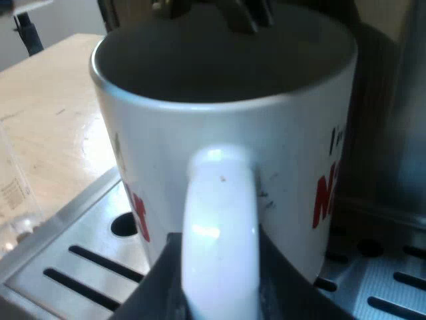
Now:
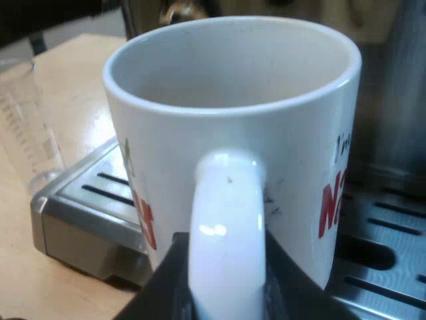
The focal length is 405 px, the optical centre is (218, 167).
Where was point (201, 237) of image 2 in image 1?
moved
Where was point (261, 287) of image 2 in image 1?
moved
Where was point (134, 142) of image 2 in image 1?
moved
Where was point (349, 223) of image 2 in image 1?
out of view
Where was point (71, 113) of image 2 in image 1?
[56, 131]
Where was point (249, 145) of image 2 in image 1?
moved
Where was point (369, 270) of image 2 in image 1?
out of view
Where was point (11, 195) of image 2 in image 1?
out of view
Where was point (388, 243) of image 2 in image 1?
out of view
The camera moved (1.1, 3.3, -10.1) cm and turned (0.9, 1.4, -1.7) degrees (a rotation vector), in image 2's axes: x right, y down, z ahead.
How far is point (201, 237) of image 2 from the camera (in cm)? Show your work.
Match in image 1: it moved, so can't triangulate
Depth by eye ≈ 8.7 cm
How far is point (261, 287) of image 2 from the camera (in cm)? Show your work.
Match in image 1: it moved, so can't triangulate
Depth by eye ≈ 8.3 cm
